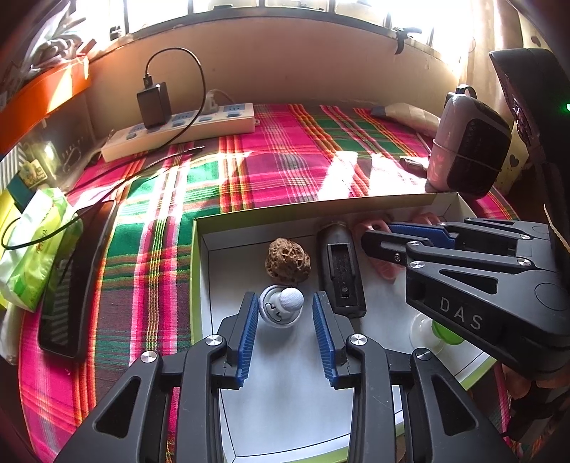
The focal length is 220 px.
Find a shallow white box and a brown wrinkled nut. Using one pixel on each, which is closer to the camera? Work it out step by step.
Shallow white box: at (285, 414), depth ≈ 9.4 cm
Brown wrinkled nut: at (288, 264), depth ≈ 12.4 cm
Compare the depths: 9.4 < 12.4
Closer: shallow white box
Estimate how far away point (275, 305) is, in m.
0.113
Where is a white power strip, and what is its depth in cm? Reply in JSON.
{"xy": [232, 119], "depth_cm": 26.1}
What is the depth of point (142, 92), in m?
0.207
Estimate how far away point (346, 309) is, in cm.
11.6
